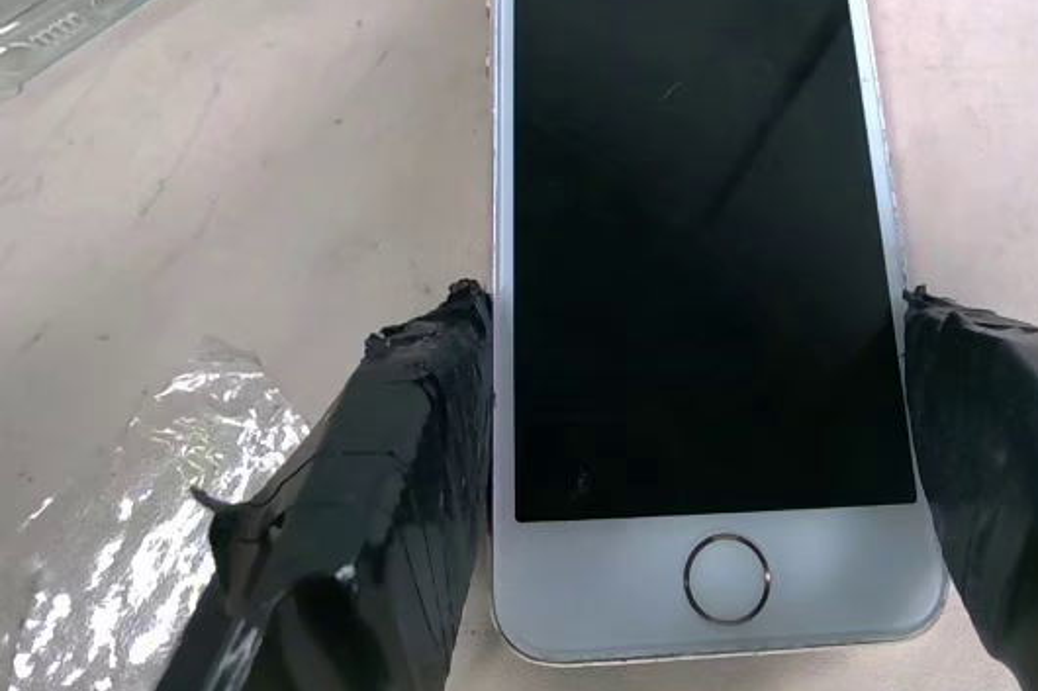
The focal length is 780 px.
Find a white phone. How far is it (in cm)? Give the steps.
Location: (696, 231)
Edges: (494, 247), (899, 247)
Apparent span = 899 - 494 = 405 px
Physical span: about 5.3 cm
Depth = focal length * physical span / apparent span = 780 * 5.3 / 405 = 10.2 cm
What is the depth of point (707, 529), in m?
0.090
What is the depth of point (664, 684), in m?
0.097
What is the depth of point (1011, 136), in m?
0.121
